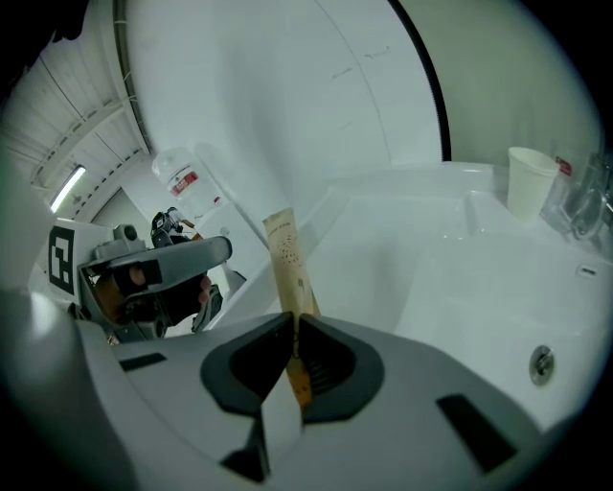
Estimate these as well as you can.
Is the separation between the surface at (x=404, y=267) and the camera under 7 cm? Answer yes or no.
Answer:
no
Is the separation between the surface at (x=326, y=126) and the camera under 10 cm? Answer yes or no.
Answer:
no
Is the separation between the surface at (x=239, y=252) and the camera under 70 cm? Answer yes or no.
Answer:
no
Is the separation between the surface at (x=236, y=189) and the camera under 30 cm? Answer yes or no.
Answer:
no
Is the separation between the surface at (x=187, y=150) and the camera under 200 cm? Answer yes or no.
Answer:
yes
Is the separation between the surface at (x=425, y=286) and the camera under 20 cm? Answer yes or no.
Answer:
yes
